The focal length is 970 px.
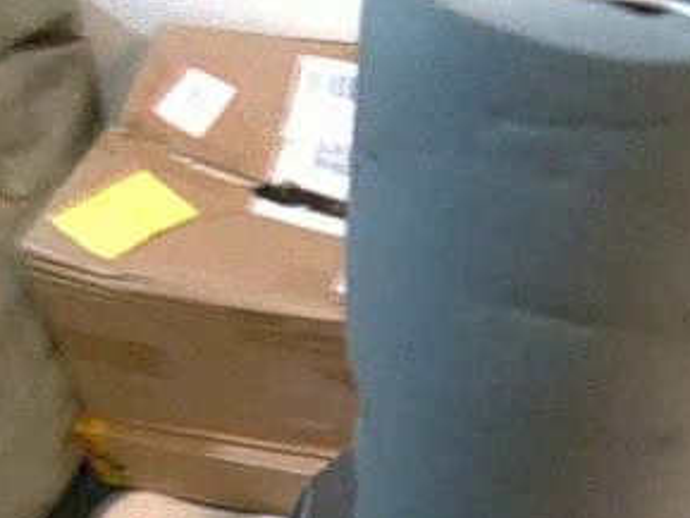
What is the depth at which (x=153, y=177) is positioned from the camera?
0.80 metres

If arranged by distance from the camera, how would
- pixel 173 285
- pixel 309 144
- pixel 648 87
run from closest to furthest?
pixel 648 87 → pixel 173 285 → pixel 309 144

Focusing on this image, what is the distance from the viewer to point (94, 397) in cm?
84.4

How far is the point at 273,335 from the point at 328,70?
27.7 cm

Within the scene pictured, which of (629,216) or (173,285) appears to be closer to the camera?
(629,216)

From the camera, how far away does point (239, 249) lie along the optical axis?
75.4 centimetres

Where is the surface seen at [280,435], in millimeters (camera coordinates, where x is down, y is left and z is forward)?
(151, 55, 814)

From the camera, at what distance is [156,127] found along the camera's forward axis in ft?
2.76

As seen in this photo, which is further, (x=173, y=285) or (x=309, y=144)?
(x=309, y=144)

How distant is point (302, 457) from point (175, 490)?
152mm

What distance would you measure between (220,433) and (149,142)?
0.837ft

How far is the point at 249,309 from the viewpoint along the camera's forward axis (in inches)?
27.87

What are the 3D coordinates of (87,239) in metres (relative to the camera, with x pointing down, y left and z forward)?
(-0.013, 0.194, 0.739)

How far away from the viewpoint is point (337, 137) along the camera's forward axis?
2.806ft

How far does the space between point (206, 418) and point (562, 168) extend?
2.591ft

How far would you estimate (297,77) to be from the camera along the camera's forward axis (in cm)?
88.2

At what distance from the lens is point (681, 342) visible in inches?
2.35
